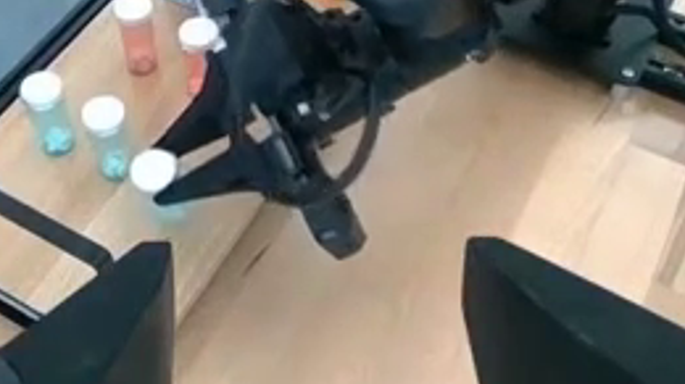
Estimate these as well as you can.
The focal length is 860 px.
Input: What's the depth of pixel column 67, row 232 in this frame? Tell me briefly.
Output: The depth is 388 mm.
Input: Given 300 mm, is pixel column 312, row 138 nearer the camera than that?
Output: nope
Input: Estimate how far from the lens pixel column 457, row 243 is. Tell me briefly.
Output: About 610 mm.
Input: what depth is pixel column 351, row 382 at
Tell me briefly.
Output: Looks like 547 mm.
